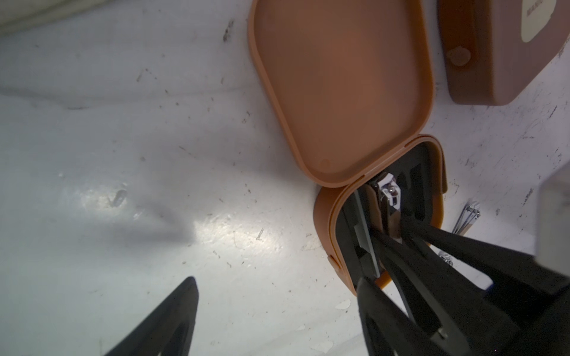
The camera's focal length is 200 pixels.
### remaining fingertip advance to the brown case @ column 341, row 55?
67 mm

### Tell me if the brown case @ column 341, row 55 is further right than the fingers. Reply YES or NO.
YES

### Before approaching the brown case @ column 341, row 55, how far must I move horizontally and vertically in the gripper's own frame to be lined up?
right: 34 mm, up: 94 mm

